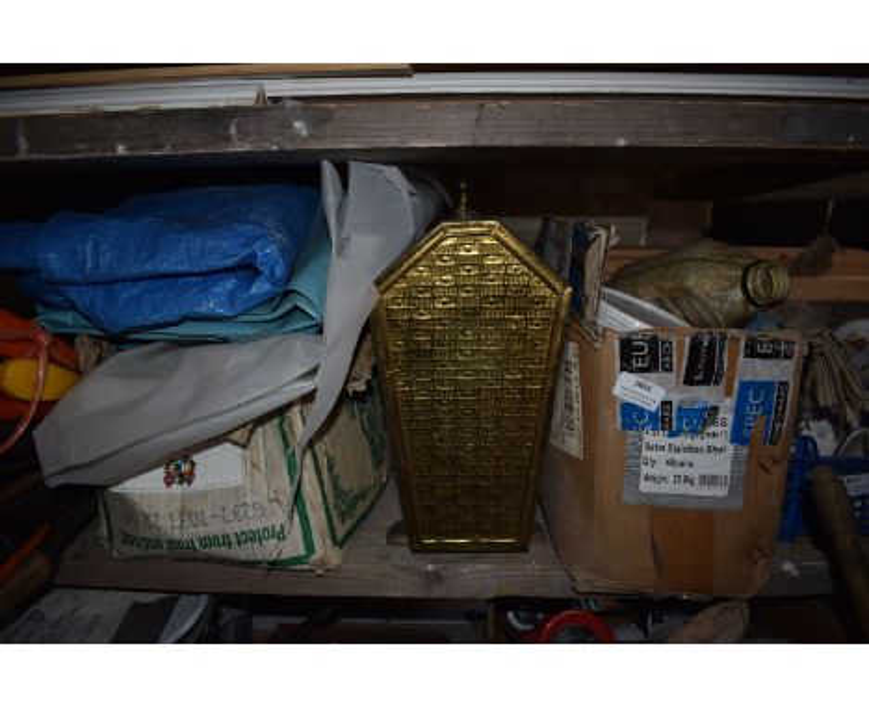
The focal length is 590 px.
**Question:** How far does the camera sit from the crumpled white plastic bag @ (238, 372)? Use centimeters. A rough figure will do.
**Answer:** About 63 cm.

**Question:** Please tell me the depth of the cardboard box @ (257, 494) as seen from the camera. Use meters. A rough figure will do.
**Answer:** Somewhere near 0.67 m.

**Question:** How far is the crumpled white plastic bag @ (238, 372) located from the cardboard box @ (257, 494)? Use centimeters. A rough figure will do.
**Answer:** 15 cm or so.

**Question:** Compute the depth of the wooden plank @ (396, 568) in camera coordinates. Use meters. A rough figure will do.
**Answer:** It's roughly 0.73 m from the lens.

